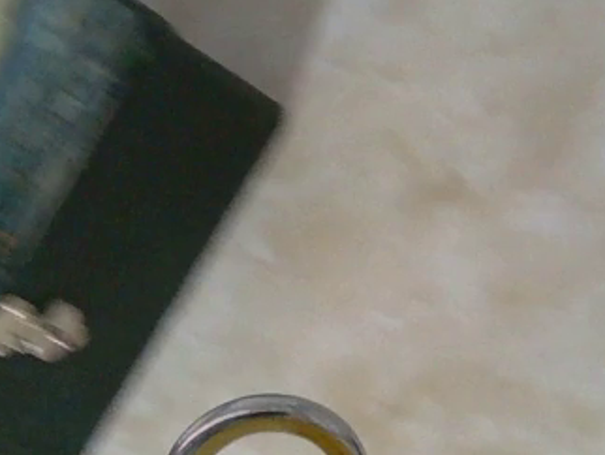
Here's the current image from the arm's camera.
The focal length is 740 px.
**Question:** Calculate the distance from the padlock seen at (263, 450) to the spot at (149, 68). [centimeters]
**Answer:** 14.9 centimeters

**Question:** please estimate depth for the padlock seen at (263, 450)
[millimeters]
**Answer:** 287 millimeters

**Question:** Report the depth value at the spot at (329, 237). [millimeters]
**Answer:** 296 millimeters

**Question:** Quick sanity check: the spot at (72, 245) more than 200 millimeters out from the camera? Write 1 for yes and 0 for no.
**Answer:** 1

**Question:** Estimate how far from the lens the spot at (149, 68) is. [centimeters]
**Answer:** 25.9 centimeters

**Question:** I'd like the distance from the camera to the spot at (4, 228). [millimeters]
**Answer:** 271 millimeters

